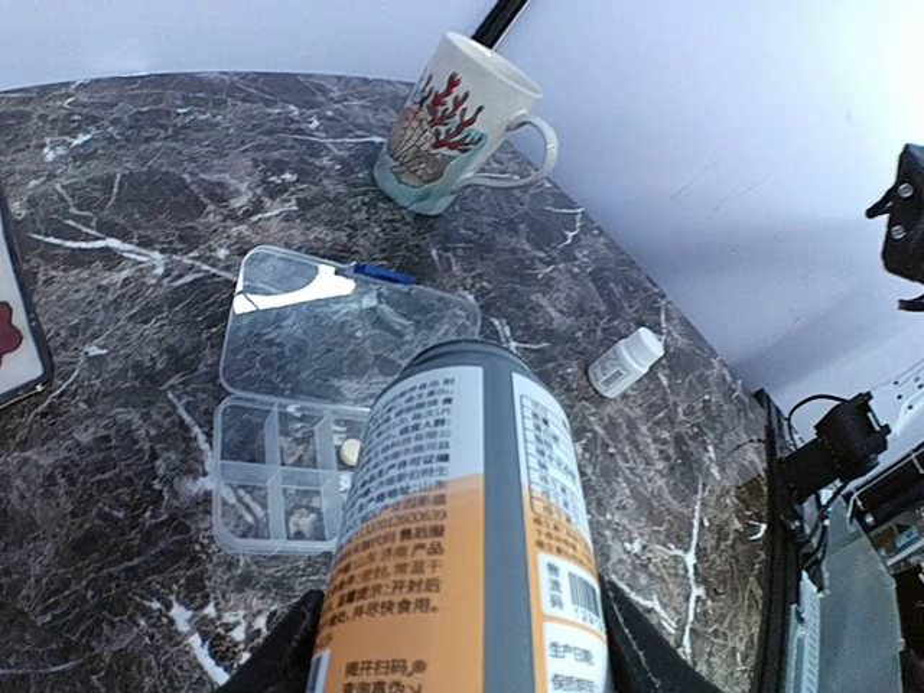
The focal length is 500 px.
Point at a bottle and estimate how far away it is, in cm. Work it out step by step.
Pixel: (633, 354)
Edges: (595, 387), (656, 336)
Size in pixels = sqrt((656 - 595)^2 + (387 - 336)^2) = 80 px
Actual size ≈ 6.4 cm
Distance from the camera = focal length * actual size / size in pixels = 500 * 6.4 / 80 = 40.0 cm
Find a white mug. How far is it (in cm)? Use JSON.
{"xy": [469, 100], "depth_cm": 32.8}
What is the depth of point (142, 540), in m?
0.153
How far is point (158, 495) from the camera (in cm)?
16.7
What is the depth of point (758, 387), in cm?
69.6
